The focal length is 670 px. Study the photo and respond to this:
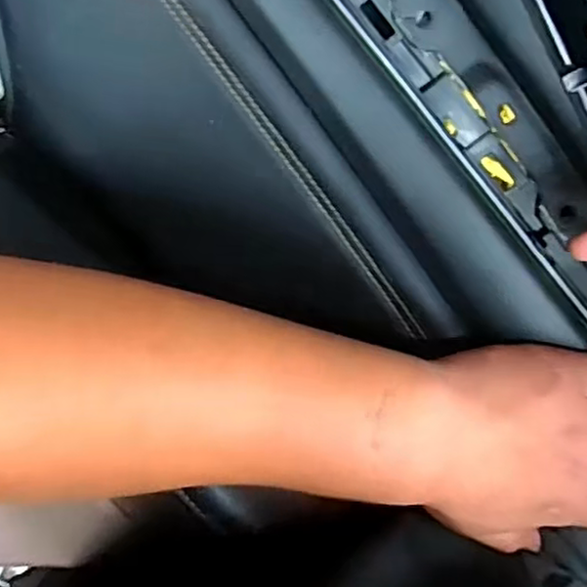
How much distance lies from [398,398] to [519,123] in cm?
15.6

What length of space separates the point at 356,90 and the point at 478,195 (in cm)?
8.5

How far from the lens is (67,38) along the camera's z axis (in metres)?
0.368

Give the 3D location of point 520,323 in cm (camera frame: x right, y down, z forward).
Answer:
(12.3, 1.4, 36.2)

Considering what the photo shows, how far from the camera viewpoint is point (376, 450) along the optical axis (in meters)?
0.294

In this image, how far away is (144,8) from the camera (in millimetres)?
347

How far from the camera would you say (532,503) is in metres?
0.347

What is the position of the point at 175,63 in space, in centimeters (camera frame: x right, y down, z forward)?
(-6.3, -12.6, 35.6)

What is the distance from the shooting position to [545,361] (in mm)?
338

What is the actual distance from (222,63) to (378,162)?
0.323ft

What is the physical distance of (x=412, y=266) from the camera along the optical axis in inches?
14.48

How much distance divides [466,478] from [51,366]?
0.194m

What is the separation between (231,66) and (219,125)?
0.033m

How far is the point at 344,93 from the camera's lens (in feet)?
1.117

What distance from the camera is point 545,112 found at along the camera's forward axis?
33.0 cm

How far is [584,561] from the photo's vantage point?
483 mm

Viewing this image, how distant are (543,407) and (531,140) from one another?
13.5cm

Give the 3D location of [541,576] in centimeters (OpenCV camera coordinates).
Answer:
(16.6, 18.3, 46.7)
